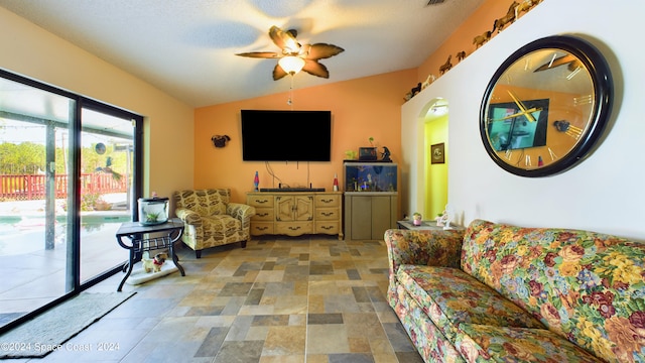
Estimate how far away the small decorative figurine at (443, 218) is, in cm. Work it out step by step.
Opposite edges: (447, 204), (449, 229)
Real size ≈ 26.9 cm
Apparent size = √((449 − 447)² + (229 − 204)²) = 25 px
Focal length ≈ 230 px
Distance = focal length × real size ÷ apparent size = 230 × 26.9 ÷ 25 = 247.5 cm
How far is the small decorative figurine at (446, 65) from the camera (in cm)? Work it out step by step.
Opposite edges: (452, 56), (439, 72)
Real size ≈ 26.1 cm
Apparent size = √((452 − 439)² + (72 − 56)²) = 21 px
Distance = focal length × real size ÷ apparent size = 230 × 26.1 ÷ 21 = 285.9 cm
